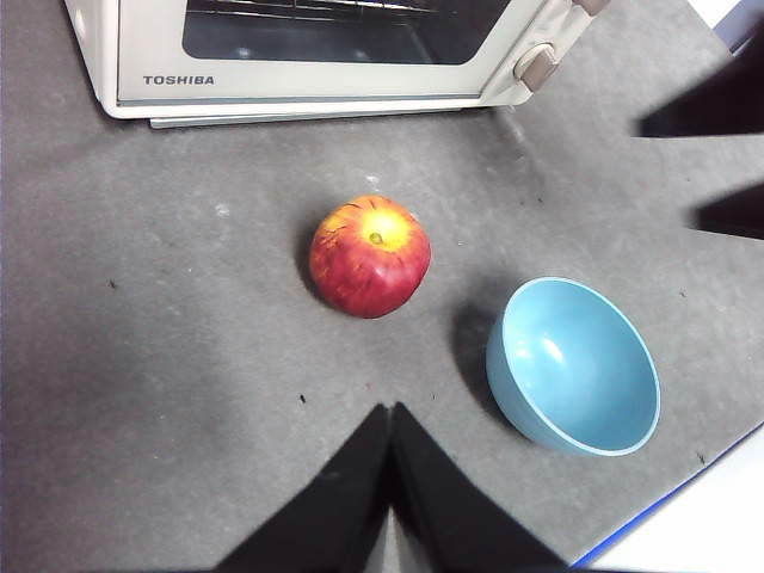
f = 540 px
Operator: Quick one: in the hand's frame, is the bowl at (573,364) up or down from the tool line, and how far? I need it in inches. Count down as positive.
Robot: +4.9
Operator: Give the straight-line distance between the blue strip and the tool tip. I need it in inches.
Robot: 12.8
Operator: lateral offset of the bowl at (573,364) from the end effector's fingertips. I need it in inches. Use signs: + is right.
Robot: +5.3
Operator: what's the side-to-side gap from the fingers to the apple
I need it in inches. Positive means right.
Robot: -0.5
